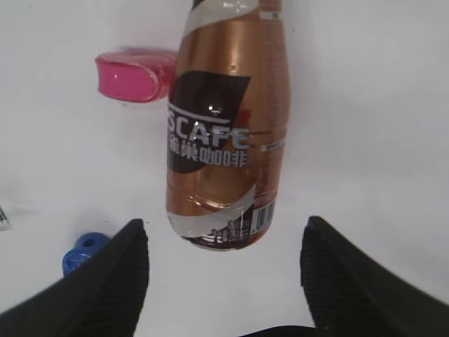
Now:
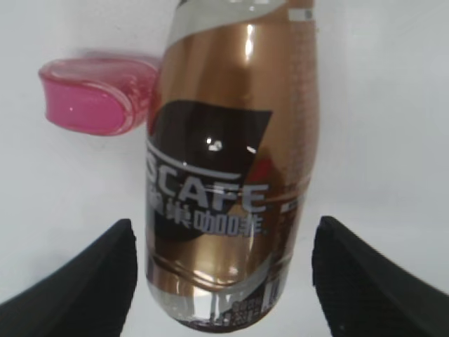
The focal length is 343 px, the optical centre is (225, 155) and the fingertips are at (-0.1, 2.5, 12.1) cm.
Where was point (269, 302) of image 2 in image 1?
[256, 226]
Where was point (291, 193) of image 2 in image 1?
[268, 137]
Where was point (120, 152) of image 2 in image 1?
[149, 120]
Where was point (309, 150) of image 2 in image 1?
[280, 107]
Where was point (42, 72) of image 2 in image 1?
[97, 59]
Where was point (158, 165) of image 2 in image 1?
[175, 117]
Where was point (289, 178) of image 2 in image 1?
[265, 125]
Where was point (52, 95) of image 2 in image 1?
[103, 73]
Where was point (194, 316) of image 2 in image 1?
[200, 232]
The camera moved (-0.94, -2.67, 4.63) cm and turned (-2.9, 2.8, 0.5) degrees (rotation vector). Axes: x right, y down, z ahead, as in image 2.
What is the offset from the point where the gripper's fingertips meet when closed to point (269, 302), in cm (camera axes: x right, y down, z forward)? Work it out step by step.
In image 1: (256, 226)
Lens distortion: small
Without the rotation = (256, 226) rotated by (2.9, -2.8, -0.5) degrees = (239, 208)
Disparity in y = 208 − 302 = -94 px
Pixels from centre = 208 − 155 = 53 px
Depth = (focal length × move down − pixels from centre × move ahead) / disparity = (343 × (-2.67) − 53 × 4.63) / (-94) = (-915.81 − 245.39) / (-94) = -1161.2 / (-94) = 12.4 cm
Right of the camera = (x − centre x) × depth / focal length = (269 − 225) × 12.4 / 343 = 1.6 cm
Down from the camera = (y − centre y) × depth / focal length = (302 − 155) × 12.4 / 343 = 5.3 cm
From the fingertips = (right, down, depth) − fingertips = (1.6, 5.3, 12.4) − (-0.1, 2.5, 12.1) = (1.7, 2.8, 0.3) cm
Would closing now pinch that exact spot? no
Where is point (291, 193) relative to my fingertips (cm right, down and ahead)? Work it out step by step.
In image 1: (268, 137)
Lens distortion: small
Without the rotation = (268, 137) rotated by (2.9, -2.8, -0.5) degrees = (251, 119)
Disparity in y = 119 − 193 = -74 px
Pixels from centre = 119 − 155 = -36 px
Depth = (focal length × move down − pixels from centre × move ahead) / disparity = (343 × (-2.67) − (-36) × 4.63) / (-74) = (-915.81 − (-166.68)) / (-74) = -749.13 / (-74) = 10.1 cm
Right of the camera = (x − centre x) × depth / focal length = (291 − 225) × 10.1 / 343 = 1.9 cm
Down from the camera = (y − centre y) × depth / focal length = (193 − 155) × 10.1 / 343 = 1.1 cm
From the fingertips = (right, down, depth) − fingertips = (1.9, 1.1, 10.1) − (-0.1, 2.5, 12.1) = (2.0, -1.4, -2.0) cm
Would closing now pinch that exact spot? no
